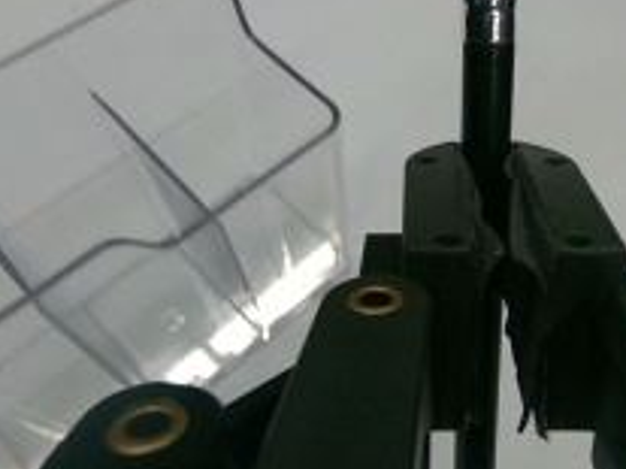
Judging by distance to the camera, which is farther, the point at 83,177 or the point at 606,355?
the point at 83,177

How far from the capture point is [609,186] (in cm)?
25.8

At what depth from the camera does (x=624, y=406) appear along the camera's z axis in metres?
0.07

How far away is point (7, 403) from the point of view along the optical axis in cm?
16.2

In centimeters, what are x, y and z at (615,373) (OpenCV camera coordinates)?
(3.6, 1.7, 7.3)

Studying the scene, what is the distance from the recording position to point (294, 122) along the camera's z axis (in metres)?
0.20

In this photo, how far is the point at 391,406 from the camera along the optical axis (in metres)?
0.06

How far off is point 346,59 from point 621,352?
25.5cm

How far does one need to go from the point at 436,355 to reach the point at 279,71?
0.408 ft

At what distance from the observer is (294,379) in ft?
0.21

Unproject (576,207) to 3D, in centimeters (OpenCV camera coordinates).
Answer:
(3.7, -0.4, 8.7)

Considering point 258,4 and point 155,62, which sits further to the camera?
point 258,4

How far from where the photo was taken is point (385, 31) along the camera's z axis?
1.028 ft

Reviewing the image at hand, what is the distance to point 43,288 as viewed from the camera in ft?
0.47

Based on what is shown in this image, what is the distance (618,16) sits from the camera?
30.7 centimetres

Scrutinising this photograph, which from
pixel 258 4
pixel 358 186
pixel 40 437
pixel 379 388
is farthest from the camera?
pixel 258 4

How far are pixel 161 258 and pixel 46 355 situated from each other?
0.03 metres

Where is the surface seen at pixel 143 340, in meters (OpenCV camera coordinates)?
(-0.043, 0.028, 0.183)

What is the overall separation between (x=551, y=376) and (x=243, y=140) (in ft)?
0.56

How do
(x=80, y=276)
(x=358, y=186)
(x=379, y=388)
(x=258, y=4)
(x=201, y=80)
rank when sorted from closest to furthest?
(x=379, y=388), (x=80, y=276), (x=201, y=80), (x=358, y=186), (x=258, y=4)

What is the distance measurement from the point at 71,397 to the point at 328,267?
0.306 ft

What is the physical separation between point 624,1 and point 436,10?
9.8 centimetres
